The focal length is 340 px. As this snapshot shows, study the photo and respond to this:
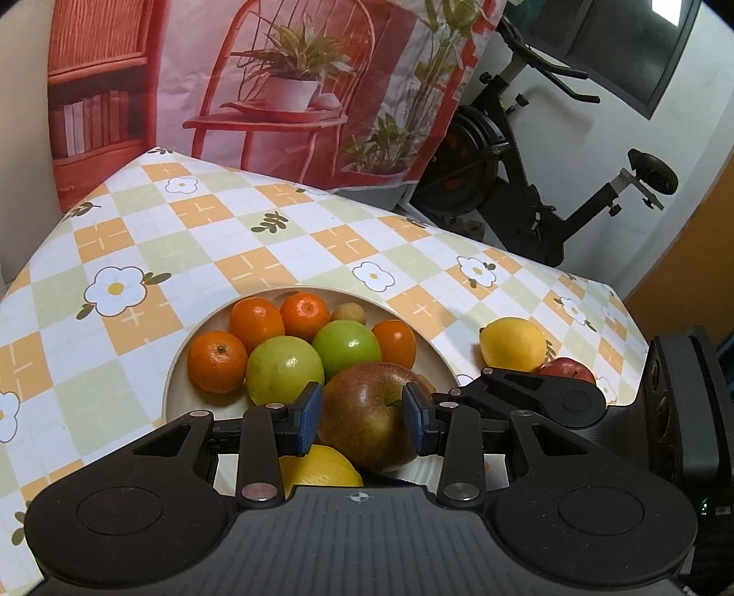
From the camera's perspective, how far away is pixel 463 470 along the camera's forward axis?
0.222 ft

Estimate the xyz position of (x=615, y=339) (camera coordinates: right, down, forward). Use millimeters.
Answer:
(408, 48, 434)

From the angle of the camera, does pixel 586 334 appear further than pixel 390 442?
Yes

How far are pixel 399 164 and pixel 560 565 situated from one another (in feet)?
4.031

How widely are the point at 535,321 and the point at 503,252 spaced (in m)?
0.143

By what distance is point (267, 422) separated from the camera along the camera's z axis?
0.093 metres

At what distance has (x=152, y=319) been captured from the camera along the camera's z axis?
0.219 meters

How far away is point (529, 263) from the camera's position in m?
0.492

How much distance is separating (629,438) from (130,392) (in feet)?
0.939

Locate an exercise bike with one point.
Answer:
[524, 185]

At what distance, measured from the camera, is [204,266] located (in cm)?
27.0

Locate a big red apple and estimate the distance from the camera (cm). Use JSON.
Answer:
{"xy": [367, 413], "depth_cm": 15.2}

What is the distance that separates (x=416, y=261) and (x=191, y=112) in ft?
1.773

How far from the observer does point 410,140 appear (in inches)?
42.26

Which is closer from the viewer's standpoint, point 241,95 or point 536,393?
point 536,393

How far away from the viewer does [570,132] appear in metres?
1.108

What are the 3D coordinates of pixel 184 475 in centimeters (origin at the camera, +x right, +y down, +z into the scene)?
(-3.8, 3.6, 6.0)

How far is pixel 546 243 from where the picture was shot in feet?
3.754

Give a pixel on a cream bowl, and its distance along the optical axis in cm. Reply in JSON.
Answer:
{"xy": [177, 367], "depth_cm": 17.8}

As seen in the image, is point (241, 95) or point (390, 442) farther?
point (241, 95)
